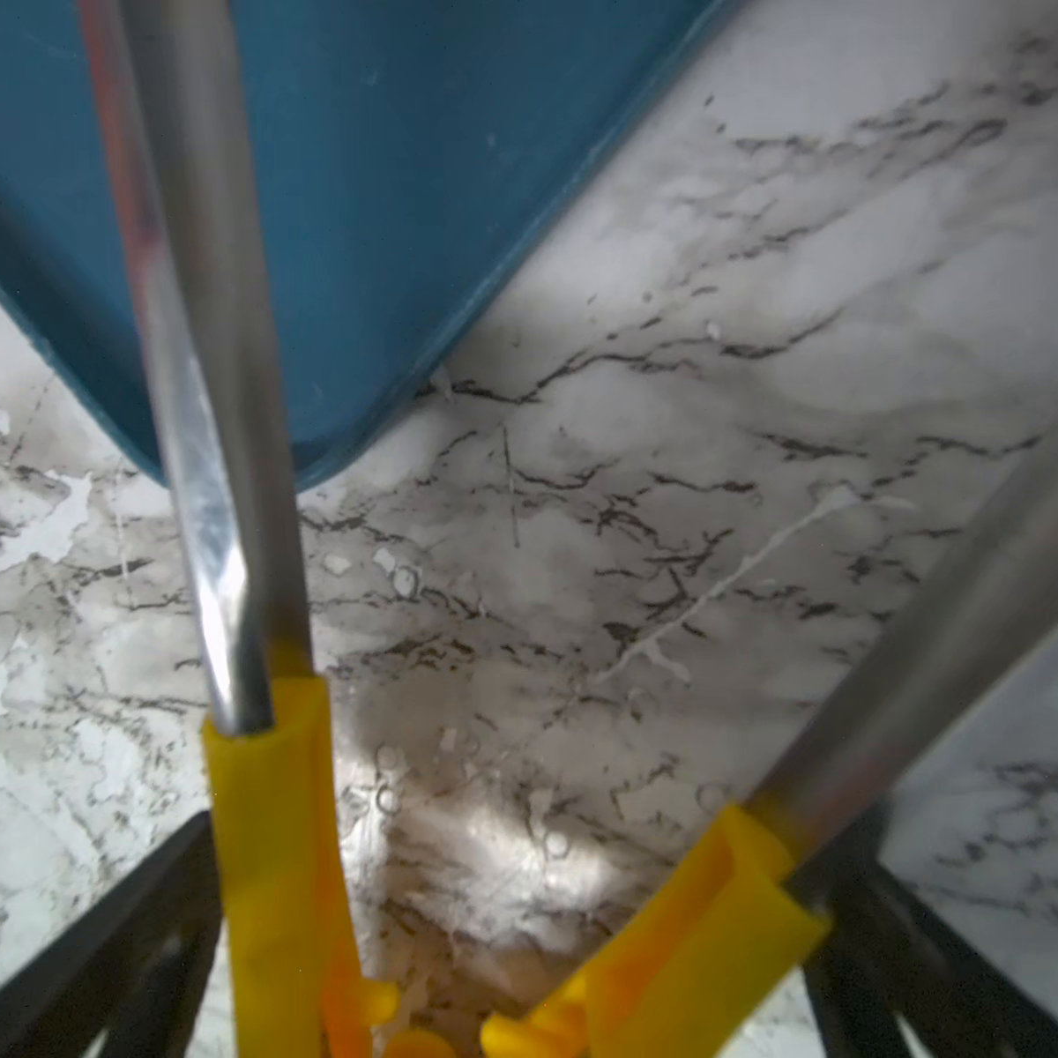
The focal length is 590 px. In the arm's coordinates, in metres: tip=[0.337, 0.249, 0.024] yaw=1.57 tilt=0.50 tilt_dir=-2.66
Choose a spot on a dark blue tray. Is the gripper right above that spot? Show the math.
Dark blue tray: pixel (436, 115)
Where the gripper would land: (524, 820)
Gap right in the image: about -0.014 m
Gap up in the image: about 0.111 m
Image right, in the arm's axes = (cos(yaw), sin(yaw)) = (cos(1.57), sin(1.57)) = (0.001, 1.000)
Image up, in the arm's axes = (-sin(yaw), cos(yaw)) = (-1.000, 0.001)
Move = gap right * image right + gap up * image up = -0.014 * (0.001, 1.000) + 0.111 * (-1.000, 0.001) = (-0.111, -0.014) m
New position = tip + move = (0.337, 0.249) + (-0.111, -0.014) = (0.226, 0.235) m
Length of the move = sqrt((-0.111)^2 + (-0.014)^2) = 0.112 m
Lined up (within 0.02 m)? 0.112 >= 0.02, so no
